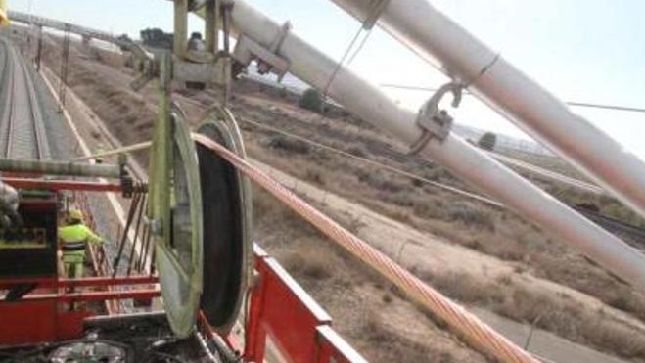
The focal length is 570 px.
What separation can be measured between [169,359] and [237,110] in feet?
172

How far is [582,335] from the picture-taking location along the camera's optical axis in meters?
12.8

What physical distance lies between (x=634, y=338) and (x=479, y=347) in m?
5.08

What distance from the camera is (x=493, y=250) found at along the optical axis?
20.3m

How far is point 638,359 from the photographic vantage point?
12.4 m

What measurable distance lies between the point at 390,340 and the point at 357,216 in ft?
35.4

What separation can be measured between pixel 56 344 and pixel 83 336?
25cm

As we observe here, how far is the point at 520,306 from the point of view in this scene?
13614mm

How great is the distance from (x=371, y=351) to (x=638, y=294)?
11.9 metres

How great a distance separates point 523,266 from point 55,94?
94.6 ft

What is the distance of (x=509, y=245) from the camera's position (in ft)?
70.2

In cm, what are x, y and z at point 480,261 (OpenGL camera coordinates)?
(498, -254, -1840)

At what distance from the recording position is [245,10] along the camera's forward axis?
11.4 ft

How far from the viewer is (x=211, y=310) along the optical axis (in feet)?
12.3

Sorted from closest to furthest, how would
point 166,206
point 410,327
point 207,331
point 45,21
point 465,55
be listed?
1. point 465,55
2. point 166,206
3. point 207,331
4. point 410,327
5. point 45,21

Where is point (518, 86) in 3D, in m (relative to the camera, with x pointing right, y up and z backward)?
(0.95, 0.46, -2.81)

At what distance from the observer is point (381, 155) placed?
42.7 metres

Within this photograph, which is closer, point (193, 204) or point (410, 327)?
point (193, 204)

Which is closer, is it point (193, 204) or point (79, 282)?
point (193, 204)

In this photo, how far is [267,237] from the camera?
570 inches

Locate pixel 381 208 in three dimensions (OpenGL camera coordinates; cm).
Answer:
(241, -113, -2373)

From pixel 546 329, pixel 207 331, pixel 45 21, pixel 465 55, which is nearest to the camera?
pixel 465 55

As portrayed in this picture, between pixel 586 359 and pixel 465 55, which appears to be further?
pixel 586 359
